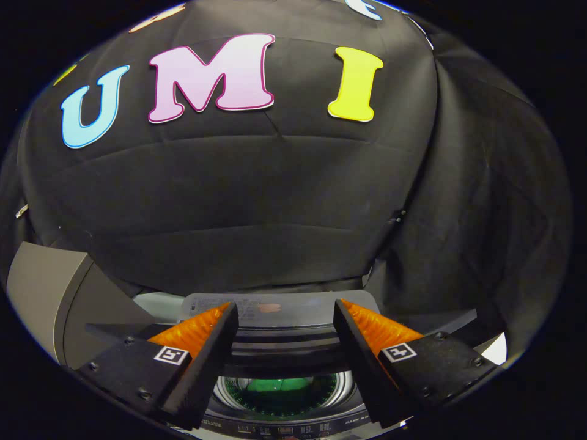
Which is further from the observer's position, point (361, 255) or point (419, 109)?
point (361, 255)

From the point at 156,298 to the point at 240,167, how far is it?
1.181 m

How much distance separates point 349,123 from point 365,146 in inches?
4.15

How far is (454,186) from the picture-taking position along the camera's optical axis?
0.523 metres

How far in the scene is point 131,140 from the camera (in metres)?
0.404

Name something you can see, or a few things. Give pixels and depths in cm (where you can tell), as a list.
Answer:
- lid (282, 308)
- black cloth wall (257, 202): 64.1 cm
- washing machine (282, 421)

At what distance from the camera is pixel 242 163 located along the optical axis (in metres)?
0.550

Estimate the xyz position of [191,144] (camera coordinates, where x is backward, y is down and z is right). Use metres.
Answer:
(-0.478, -0.250, -0.287)

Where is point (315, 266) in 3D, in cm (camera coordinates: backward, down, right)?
(-90.6, 24.9, 10.2)

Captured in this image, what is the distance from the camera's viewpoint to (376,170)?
2.117 ft

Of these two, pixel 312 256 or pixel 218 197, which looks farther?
pixel 312 256

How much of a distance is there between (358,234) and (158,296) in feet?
4.248

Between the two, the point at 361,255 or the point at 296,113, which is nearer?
the point at 296,113

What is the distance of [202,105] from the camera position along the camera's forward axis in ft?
1.357

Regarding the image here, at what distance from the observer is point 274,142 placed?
1.738 feet

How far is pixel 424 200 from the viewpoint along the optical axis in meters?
0.669

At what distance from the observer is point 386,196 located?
0.724 meters

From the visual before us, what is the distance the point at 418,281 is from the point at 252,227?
0.731m
